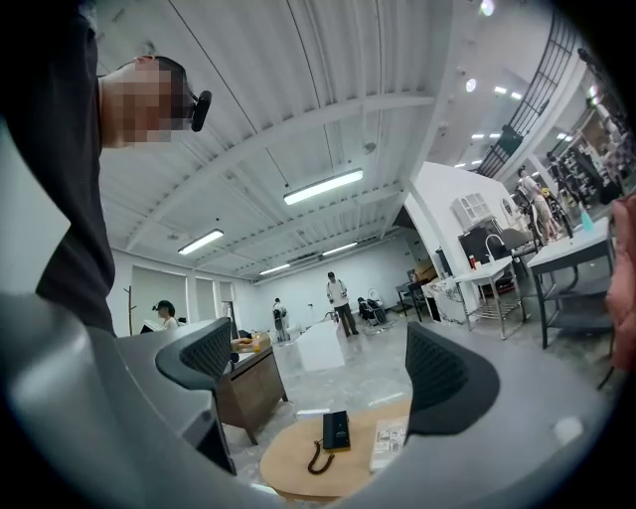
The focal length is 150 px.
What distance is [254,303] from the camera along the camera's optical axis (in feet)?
17.563

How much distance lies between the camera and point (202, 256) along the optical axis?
341.1 centimetres

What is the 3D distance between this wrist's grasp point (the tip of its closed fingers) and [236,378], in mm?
1442

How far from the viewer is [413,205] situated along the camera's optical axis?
308.7 cm

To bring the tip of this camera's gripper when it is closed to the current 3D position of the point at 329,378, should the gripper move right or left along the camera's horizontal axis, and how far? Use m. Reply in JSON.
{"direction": "right", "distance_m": 0.192}

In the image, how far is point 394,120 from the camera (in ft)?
4.802

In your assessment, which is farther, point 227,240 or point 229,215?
point 227,240

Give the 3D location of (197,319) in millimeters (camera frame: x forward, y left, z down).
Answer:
(3118, 3135, 1845)

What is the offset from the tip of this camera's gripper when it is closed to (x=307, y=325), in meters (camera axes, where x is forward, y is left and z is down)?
(5.058, 0.322, 2.747)

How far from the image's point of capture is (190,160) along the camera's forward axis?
1258 mm

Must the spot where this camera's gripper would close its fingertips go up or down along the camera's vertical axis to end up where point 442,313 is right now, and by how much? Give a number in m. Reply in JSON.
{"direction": "down", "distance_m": 0.937}

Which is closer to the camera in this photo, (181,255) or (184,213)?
(184,213)

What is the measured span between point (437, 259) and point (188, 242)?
207.55 inches

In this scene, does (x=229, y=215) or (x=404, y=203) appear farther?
(x=404, y=203)

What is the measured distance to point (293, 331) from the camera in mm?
5078

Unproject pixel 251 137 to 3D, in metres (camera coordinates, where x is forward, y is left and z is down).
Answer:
(1.314, 0.691, -1.199)

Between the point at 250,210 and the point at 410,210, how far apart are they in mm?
3405

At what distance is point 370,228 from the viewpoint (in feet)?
14.976

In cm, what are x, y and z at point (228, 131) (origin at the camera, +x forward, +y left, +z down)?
(117.0, 90.9, -121.3)

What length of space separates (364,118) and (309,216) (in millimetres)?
2070

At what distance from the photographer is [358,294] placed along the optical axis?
5.151 metres

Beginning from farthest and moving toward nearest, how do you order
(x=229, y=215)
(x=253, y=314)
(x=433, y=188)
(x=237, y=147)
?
(x=253, y=314) → (x=433, y=188) → (x=229, y=215) → (x=237, y=147)

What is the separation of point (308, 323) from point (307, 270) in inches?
77.54

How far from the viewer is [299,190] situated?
195.2 cm

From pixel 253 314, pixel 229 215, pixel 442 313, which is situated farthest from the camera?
pixel 253 314

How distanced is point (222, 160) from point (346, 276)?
496.2 cm

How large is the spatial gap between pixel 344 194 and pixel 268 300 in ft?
15.628
